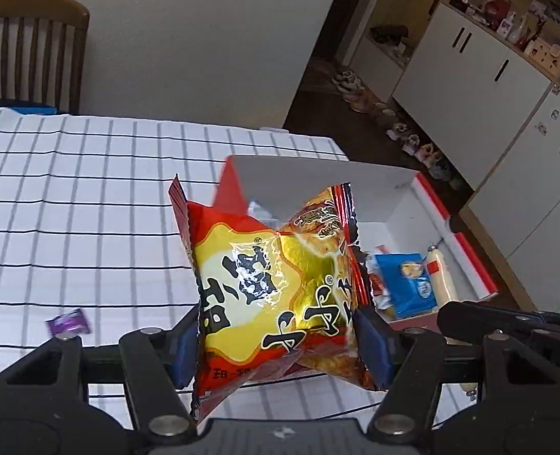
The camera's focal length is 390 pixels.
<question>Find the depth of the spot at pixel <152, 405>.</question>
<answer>Approximately 0.2 feet.</answer>
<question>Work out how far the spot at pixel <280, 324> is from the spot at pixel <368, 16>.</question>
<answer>Estimated: 10.1 feet.</answer>
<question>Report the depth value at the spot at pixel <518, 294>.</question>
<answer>The depth is 5.6 feet.</answer>
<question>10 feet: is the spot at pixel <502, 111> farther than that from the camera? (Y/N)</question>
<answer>N</answer>
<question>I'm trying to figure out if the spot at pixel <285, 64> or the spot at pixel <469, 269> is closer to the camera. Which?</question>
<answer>The closer one is the spot at pixel <469, 269>.</answer>
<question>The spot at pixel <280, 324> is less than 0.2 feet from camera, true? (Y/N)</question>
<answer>N</answer>
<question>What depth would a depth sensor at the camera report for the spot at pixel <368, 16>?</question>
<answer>About 8.6 feet from the camera.</answer>
